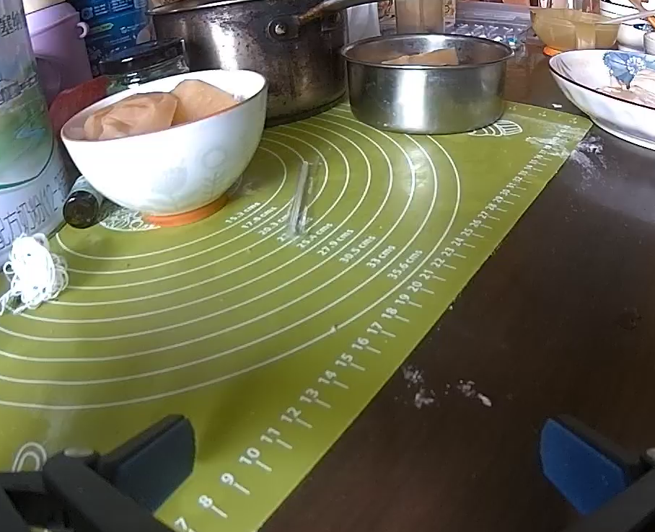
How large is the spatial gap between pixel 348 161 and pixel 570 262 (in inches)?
6.80

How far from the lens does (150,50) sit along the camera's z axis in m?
0.40

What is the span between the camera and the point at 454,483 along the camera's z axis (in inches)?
6.82

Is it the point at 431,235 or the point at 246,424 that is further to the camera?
the point at 431,235

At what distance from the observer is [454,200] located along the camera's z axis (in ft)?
1.07

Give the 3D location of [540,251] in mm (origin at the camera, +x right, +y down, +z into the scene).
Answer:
(106, -7, 274)

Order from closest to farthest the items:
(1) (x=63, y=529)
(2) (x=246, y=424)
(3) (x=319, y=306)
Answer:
(1) (x=63, y=529)
(2) (x=246, y=424)
(3) (x=319, y=306)

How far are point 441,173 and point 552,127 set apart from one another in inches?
4.65

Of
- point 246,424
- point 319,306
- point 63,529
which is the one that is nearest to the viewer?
point 63,529

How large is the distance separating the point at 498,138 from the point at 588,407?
0.824 feet

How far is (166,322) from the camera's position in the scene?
25.7 centimetres

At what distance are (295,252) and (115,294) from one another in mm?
96

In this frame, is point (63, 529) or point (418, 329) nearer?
point (63, 529)

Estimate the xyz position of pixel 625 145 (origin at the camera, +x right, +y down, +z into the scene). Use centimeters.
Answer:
(21.3, -8.9, 37.3)

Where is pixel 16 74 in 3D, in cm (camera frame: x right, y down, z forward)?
(-18.8, -11.3, 29.5)

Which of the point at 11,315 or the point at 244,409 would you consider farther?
the point at 11,315

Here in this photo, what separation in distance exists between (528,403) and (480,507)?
4.9 centimetres

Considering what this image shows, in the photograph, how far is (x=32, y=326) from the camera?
26.6cm

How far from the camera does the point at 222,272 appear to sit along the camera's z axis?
11.26 inches

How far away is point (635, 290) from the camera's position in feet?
0.79

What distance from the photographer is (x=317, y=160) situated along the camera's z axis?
389mm

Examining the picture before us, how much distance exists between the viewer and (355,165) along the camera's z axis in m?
0.38

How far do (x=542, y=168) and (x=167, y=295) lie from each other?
24.1 cm
